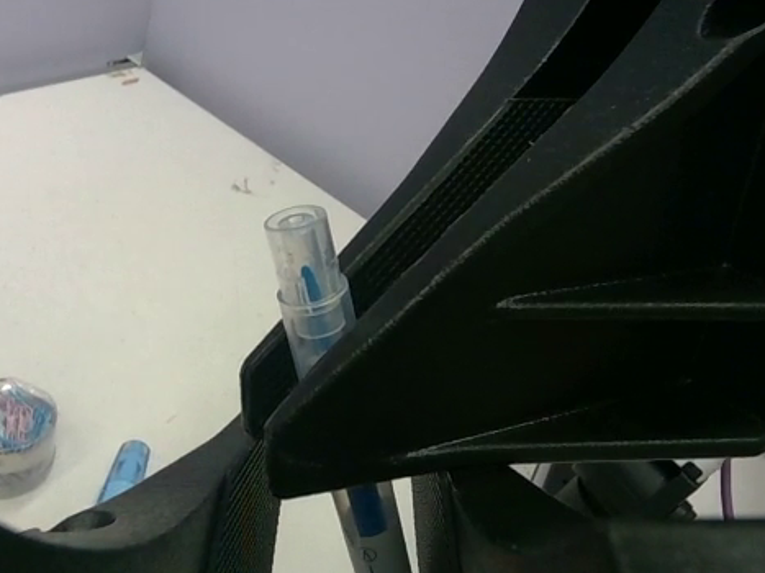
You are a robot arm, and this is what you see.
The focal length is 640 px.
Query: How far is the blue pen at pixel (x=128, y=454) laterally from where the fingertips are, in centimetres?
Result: That's 17 cm to the left.
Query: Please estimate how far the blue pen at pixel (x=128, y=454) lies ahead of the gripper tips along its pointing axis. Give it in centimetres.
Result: Estimated 15 cm.
